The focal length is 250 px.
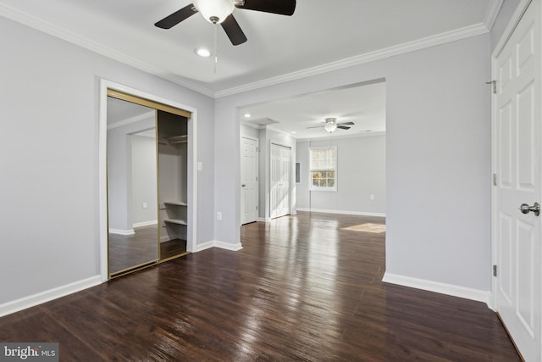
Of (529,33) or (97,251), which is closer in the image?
(529,33)

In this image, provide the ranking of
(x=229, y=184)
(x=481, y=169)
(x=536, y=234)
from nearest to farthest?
(x=536, y=234) → (x=481, y=169) → (x=229, y=184)

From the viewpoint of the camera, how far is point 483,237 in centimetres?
230

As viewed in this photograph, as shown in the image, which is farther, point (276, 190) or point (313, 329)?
point (276, 190)

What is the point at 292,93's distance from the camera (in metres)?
3.43

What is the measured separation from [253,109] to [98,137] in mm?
2955

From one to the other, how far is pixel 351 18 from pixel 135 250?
11.3ft

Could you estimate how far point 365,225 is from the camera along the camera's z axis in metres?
5.97

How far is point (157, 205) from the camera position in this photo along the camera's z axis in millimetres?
3430

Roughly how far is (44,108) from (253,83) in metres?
2.41

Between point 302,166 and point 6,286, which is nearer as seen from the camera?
point 6,286

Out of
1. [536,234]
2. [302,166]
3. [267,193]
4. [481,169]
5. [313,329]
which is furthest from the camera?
[302,166]

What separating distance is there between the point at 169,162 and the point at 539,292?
3.93 meters

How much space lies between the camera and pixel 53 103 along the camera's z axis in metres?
2.36

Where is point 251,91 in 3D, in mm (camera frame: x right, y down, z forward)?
(-287, -1350, 3809)

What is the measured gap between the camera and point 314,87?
3240 millimetres

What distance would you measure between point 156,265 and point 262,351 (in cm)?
216

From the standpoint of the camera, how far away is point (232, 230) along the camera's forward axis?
3990mm

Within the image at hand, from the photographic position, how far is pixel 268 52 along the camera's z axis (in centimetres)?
282

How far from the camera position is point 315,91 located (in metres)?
3.24

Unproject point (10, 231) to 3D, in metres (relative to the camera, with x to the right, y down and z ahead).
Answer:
(-2.16, 0.41, 2.10)

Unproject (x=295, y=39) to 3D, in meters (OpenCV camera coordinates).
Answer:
(0.25, -1.42, 2.55)

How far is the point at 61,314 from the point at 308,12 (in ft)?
10.6
